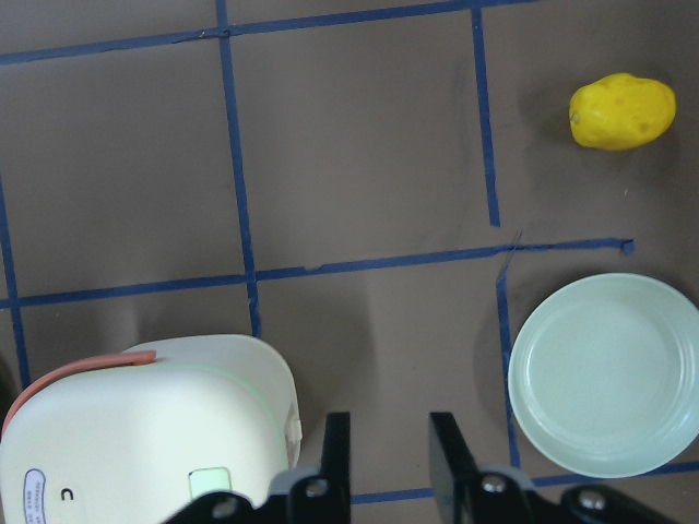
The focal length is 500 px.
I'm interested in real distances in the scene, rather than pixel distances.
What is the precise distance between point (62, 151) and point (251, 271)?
221mm

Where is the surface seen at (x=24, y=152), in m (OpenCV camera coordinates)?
(-0.329, -0.105, 0.498)

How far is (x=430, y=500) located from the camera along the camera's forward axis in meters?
0.513

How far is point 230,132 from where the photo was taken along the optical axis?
0.494m

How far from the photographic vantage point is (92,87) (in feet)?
1.616

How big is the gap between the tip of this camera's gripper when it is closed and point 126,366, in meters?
0.271

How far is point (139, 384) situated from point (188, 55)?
1.057 ft

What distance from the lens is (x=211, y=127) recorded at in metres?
0.494

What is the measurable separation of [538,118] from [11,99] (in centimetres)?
51.7

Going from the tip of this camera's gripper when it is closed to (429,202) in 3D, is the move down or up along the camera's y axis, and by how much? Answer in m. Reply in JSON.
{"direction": "up", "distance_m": 0.115}

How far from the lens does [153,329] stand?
508 millimetres

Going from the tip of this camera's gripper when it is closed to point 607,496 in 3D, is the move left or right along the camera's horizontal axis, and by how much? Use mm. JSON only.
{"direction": "right", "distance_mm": 42}

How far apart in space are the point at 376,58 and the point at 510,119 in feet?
0.468

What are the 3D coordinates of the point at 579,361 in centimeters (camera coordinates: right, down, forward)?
(21.9, 10.1, 49.4)

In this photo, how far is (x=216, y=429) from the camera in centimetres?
32.5

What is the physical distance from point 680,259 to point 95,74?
601mm

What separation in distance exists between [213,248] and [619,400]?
1.406 feet

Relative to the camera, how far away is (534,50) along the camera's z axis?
484 millimetres

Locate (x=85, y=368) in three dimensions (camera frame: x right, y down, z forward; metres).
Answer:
(-0.194, 0.079, 0.361)

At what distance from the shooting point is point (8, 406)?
0.512 m

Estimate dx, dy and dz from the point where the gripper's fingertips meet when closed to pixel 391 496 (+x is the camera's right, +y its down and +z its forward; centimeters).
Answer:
(2.5, 18.2, 35.4)

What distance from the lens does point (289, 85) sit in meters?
0.490
